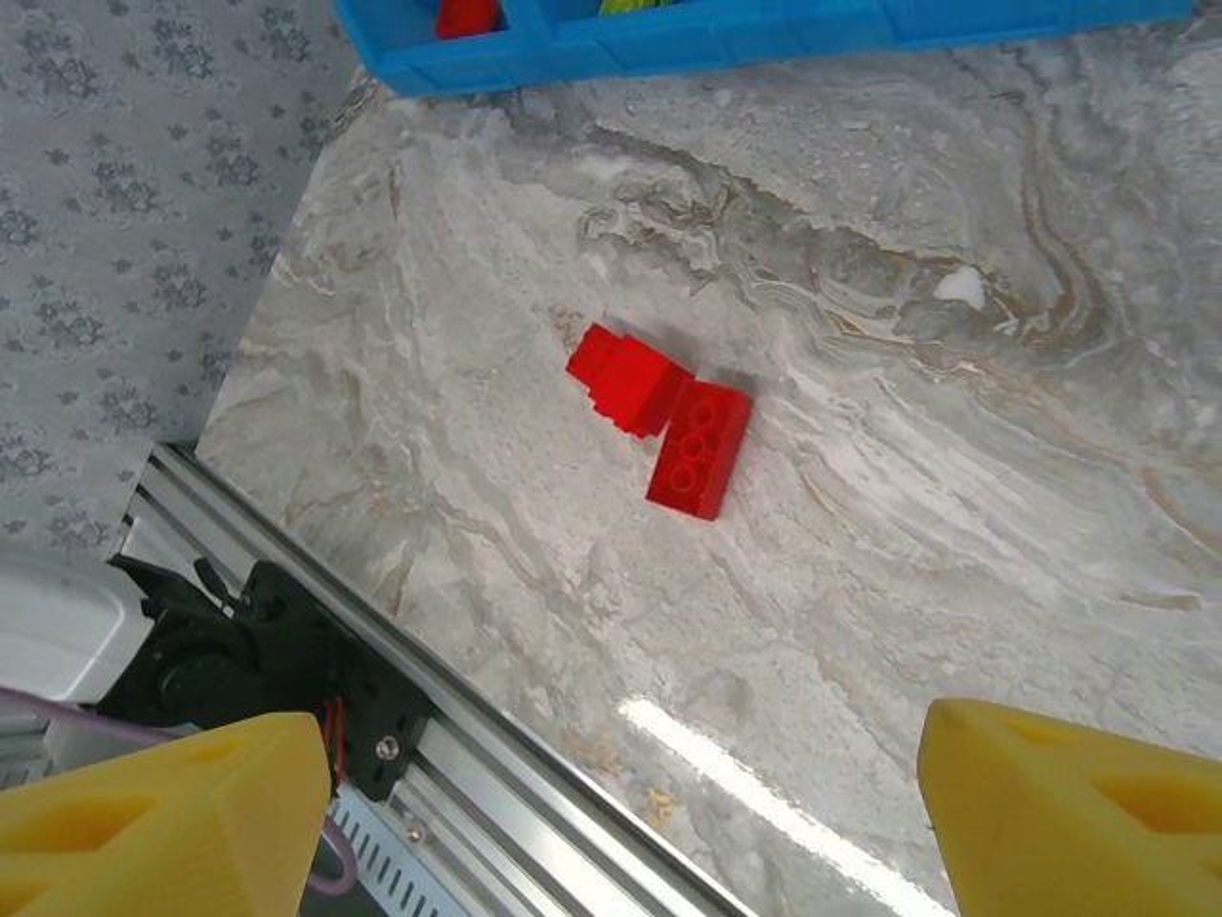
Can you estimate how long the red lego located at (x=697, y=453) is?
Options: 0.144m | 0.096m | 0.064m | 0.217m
0.064m
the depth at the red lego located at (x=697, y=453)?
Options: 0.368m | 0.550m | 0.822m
0.368m
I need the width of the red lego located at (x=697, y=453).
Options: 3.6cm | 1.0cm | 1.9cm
3.6cm
